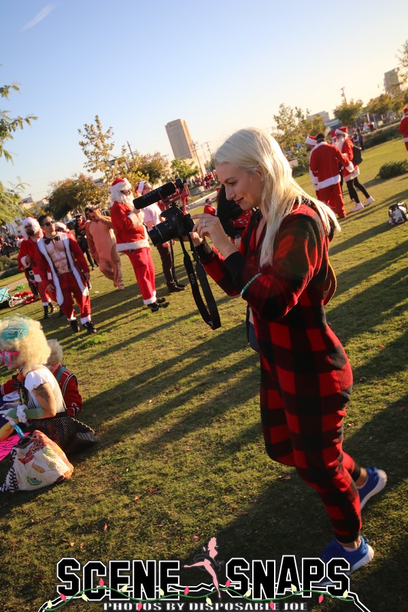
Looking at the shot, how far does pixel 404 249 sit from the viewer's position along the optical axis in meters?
7.10

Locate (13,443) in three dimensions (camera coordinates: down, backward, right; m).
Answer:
(1.38, -4.66, -1.90)

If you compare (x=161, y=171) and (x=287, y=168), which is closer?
(x=287, y=168)

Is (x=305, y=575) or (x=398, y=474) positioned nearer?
(x=305, y=575)

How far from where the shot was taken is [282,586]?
7.79ft

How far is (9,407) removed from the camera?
517 cm

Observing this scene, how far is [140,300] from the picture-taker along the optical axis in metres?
10.0

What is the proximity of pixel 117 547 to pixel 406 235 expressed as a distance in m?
6.80

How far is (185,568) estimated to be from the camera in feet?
8.89

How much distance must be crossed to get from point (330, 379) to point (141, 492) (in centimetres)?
217

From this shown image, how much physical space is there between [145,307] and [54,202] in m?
51.7

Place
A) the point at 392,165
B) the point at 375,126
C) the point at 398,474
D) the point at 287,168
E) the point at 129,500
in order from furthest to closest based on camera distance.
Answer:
the point at 375,126, the point at 392,165, the point at 129,500, the point at 398,474, the point at 287,168

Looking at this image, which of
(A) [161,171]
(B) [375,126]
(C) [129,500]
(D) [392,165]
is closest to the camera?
(C) [129,500]

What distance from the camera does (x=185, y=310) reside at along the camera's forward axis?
314 inches

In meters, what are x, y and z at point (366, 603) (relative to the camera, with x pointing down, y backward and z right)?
(1.38, -2.15, 0.75)

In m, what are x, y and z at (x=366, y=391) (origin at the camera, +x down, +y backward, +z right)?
(0.69, -3.78, 1.32)

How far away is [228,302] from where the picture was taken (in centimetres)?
754

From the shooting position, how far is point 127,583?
2.76 meters

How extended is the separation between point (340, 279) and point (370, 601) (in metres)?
5.09

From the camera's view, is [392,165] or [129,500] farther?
[392,165]

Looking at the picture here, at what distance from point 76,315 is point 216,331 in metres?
5.07

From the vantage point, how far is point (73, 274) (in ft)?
26.8

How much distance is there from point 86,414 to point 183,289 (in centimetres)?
473
